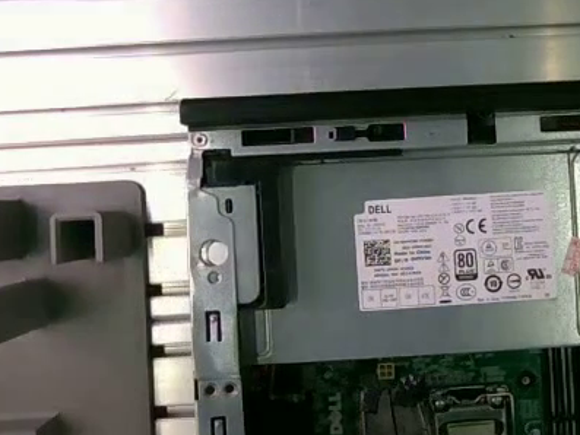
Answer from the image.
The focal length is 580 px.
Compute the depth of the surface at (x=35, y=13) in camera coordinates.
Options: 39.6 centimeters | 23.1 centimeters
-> 39.6 centimeters
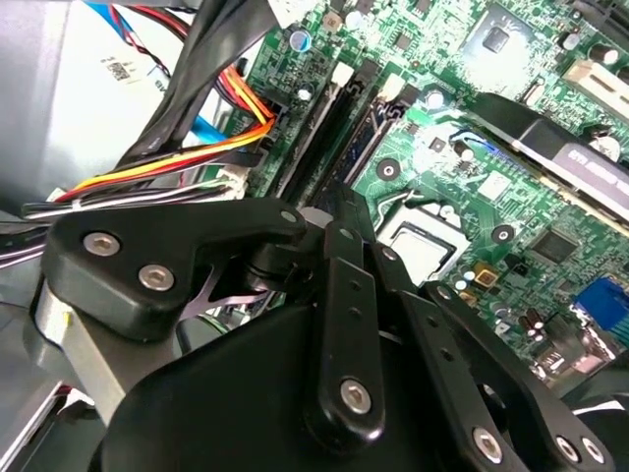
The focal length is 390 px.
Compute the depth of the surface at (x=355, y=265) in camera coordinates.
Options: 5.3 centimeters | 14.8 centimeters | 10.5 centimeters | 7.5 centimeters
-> 10.5 centimeters
